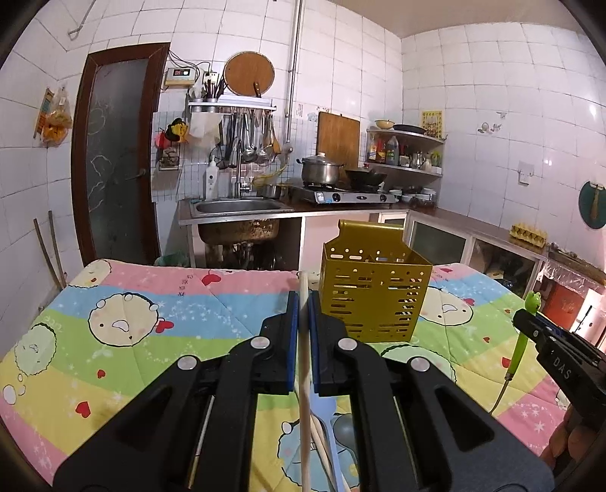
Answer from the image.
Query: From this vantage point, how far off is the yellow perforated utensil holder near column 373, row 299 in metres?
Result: Around 0.300 meters
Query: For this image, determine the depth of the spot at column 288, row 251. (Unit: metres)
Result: Around 1.371 meters
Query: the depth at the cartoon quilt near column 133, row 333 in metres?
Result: Around 0.265 meters
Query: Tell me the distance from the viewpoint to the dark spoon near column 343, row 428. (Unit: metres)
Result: Around 0.178 meters
